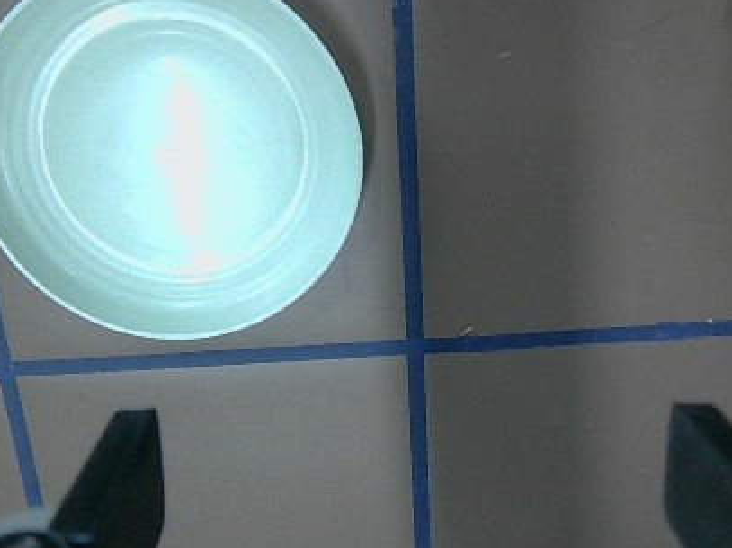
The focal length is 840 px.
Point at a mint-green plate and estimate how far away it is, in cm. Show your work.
Pixel: (164, 141)
Edges: (19, 3), (304, 288)
Apparent size = √((304 - 19)² + (288 - 3)²) = 403 px
Actual size ≈ 19.5 cm
Distance from the camera = focal length · actual size / apparent size = 840 · 19.5 / 403 = 40.6 cm
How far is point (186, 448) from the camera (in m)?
0.505
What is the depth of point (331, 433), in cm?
50.2
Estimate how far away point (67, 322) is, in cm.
47.7
